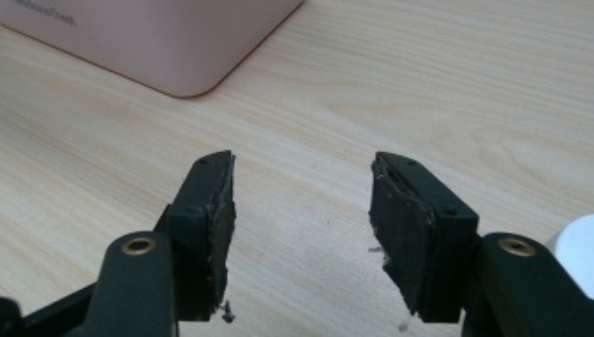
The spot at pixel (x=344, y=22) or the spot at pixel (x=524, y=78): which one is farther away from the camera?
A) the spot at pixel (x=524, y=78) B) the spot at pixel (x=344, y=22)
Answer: B
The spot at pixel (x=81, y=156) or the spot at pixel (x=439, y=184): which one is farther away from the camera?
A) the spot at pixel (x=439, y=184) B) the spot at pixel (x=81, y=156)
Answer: B
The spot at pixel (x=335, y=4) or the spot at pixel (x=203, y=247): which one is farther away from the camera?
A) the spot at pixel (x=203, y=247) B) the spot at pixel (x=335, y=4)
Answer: B
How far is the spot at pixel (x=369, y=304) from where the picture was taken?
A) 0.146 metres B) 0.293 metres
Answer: A
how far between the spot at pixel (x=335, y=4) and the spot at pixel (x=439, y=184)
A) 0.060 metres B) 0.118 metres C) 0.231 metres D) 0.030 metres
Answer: C
